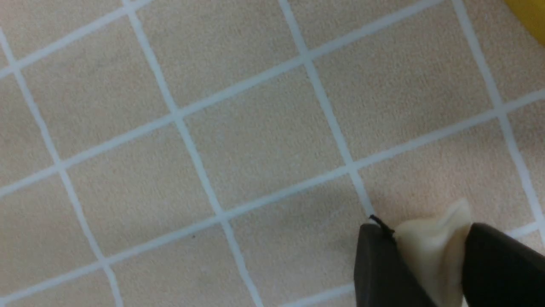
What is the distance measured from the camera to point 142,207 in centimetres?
13.3

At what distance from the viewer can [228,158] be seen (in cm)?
12.7

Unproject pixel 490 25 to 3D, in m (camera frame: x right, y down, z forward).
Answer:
(0.063, -0.039, 0.114)

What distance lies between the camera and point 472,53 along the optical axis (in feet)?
0.378

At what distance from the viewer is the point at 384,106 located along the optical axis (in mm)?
120

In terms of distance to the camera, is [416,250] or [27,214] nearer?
[416,250]

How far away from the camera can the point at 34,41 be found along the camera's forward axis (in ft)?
0.429

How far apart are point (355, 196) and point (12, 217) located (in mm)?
122

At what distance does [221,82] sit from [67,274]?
0.290 ft

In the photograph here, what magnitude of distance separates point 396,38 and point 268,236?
0.245 feet

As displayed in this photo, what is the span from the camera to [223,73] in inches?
4.90

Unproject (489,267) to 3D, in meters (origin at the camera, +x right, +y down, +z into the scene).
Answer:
(0.055, 0.028, 0.099)

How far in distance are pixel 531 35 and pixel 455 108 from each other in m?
0.029

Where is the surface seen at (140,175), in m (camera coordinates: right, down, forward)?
(-0.046, 0.006, 0.131)

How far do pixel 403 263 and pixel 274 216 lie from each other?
0.046 m

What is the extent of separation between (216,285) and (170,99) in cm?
6.5

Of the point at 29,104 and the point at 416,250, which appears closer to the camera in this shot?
the point at 416,250

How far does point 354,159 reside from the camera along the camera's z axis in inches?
4.84

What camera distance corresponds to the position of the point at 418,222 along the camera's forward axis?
11.8 centimetres

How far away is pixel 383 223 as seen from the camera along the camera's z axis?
123 mm
